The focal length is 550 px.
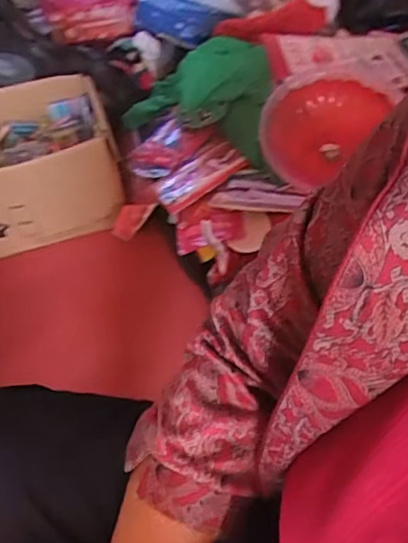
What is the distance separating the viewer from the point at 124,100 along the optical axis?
1302 mm

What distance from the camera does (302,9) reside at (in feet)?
3.667

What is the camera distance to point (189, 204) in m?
0.984

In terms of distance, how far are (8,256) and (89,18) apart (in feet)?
2.217

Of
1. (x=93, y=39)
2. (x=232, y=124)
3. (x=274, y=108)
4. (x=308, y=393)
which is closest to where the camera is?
(x=308, y=393)

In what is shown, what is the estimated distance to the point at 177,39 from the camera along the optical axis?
4.380 feet

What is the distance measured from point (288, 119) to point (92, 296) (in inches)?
18.80

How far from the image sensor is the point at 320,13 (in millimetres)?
1149

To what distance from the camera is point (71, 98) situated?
1.059m

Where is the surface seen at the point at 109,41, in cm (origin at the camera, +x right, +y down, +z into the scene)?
(-22.8, -55.6, 137.7)

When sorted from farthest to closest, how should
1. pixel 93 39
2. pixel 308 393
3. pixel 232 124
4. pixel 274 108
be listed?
pixel 93 39
pixel 232 124
pixel 274 108
pixel 308 393

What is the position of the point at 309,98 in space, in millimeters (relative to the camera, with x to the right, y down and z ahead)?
(175, -286, 933)

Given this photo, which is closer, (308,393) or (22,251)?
(308,393)

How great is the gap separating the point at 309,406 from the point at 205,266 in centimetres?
75.6

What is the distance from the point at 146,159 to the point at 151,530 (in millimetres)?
834

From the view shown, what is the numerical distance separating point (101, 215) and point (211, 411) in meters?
0.796

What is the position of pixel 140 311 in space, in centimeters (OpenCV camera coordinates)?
(-12.1, 7.7, 105.8)

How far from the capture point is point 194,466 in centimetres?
33.1

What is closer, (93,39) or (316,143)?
(316,143)

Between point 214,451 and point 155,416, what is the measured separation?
4.9 centimetres

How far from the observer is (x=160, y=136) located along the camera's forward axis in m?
1.108

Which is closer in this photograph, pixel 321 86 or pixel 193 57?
pixel 321 86

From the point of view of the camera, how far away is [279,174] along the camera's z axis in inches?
37.05
